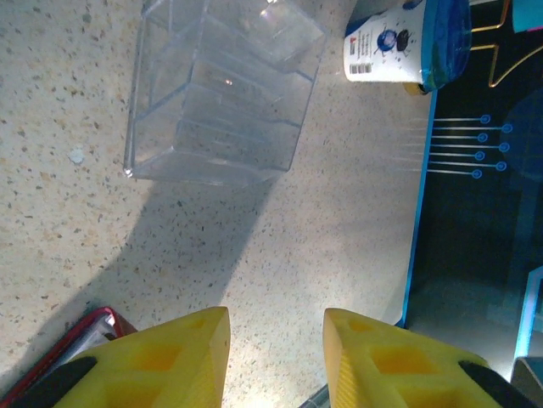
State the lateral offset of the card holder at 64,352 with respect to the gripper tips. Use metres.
Roughly 0.118 m to the left.

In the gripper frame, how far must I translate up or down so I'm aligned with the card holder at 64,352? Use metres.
You'd move 0.084 m down.

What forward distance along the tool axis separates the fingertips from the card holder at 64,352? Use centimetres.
The card holder at 64,352: 5.5 cm.

